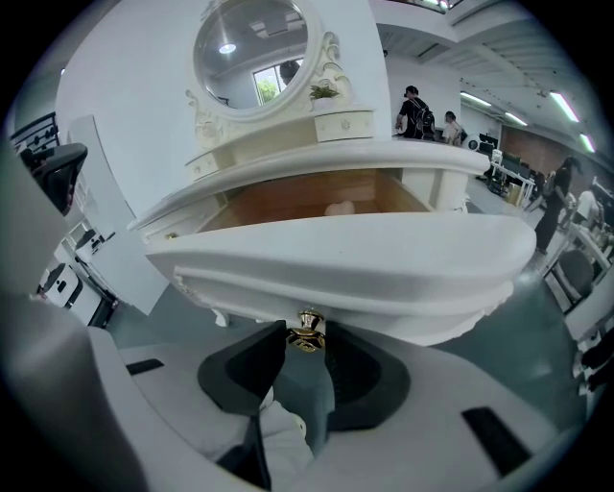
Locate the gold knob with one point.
[307, 334]
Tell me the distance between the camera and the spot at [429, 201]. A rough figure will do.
0.21 meters
